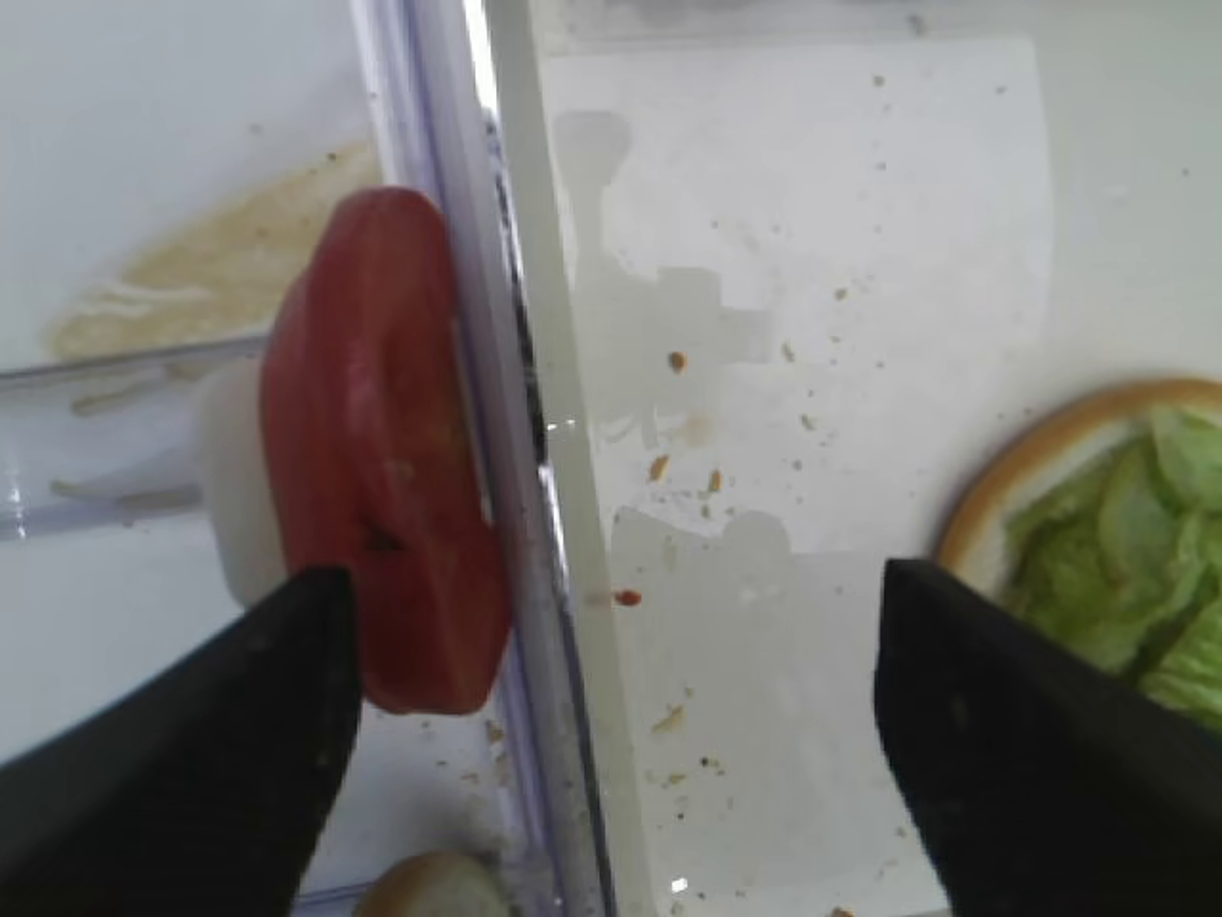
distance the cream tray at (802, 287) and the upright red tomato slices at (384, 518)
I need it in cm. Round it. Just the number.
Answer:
10
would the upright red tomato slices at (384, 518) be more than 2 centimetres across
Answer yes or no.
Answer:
yes
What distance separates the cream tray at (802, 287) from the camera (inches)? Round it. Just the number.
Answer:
8
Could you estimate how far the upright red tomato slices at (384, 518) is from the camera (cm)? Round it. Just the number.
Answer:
14
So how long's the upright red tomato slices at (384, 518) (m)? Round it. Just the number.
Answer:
0.08
